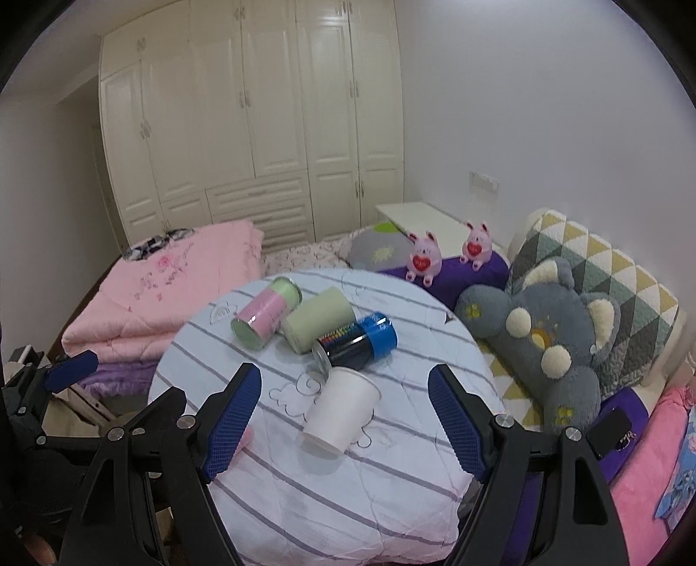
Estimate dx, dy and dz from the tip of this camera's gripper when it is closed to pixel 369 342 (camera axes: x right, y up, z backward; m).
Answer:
(0.035, -0.023, -0.233)

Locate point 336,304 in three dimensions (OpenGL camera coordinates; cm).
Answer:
(-1.1, -0.8, -41.3)

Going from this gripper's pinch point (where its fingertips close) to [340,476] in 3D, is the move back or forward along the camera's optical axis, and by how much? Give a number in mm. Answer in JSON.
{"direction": "forward", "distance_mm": 126}

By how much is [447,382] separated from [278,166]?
2002 millimetres

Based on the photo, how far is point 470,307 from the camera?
0.814 m

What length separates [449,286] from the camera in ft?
2.725

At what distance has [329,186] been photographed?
6.388 feet

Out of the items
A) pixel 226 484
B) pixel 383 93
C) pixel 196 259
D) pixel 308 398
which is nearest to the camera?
pixel 226 484

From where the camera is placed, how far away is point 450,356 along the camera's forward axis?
389mm

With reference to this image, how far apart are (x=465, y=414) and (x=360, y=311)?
16.43 inches

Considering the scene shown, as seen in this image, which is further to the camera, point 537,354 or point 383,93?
point 383,93

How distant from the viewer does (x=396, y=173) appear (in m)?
2.011

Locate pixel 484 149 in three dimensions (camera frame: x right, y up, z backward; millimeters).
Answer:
(734, 779, -1099)

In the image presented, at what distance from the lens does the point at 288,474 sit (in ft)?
0.846

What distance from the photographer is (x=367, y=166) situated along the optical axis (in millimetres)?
1923

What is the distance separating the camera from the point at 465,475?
239mm

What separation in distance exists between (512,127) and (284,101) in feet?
4.809

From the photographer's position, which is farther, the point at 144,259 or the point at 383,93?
the point at 383,93

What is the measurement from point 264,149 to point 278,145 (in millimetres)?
102

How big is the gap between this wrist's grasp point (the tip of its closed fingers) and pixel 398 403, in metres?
0.238

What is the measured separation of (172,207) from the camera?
166.1cm

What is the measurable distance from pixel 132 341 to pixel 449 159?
74.22 inches

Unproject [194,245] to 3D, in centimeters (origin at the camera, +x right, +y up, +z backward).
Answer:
(-76.3, 27.2, -121.0)

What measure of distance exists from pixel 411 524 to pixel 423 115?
6.655 ft

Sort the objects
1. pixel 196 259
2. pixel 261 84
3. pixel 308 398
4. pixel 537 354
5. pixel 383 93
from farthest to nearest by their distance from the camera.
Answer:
pixel 383 93 > pixel 261 84 > pixel 196 259 > pixel 537 354 > pixel 308 398

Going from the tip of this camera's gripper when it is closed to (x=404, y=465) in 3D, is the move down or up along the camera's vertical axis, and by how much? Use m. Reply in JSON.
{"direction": "down", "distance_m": 0.154}

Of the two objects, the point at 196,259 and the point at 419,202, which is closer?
the point at 196,259
